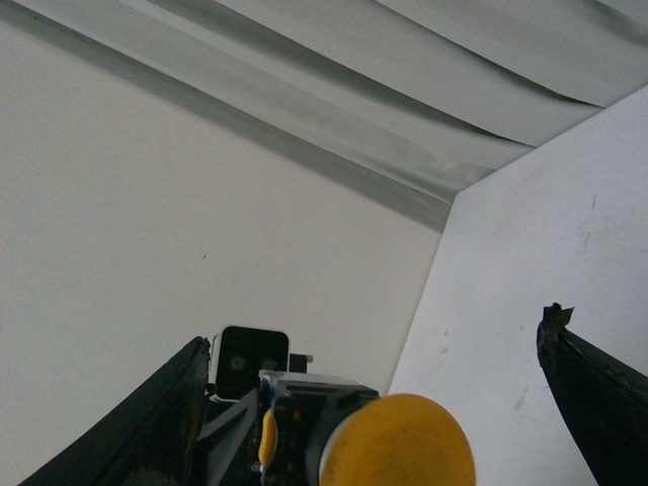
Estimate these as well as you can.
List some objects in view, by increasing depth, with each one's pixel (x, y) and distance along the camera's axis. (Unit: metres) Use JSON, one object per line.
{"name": "black plastic device", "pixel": [240, 352], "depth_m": 0.243}
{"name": "gray curtain", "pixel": [421, 101], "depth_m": 0.577}

